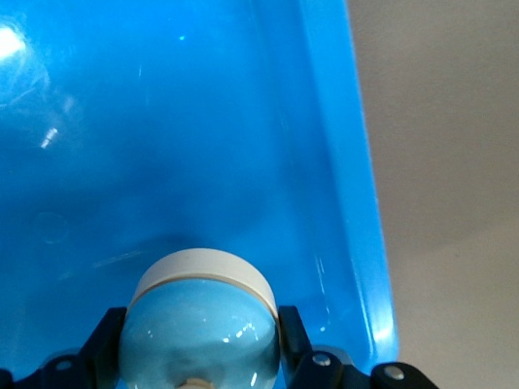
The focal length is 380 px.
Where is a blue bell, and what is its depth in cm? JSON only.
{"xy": [200, 340], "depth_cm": 12.1}
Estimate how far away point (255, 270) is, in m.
0.15
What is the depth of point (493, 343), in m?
0.22
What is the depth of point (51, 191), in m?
0.17
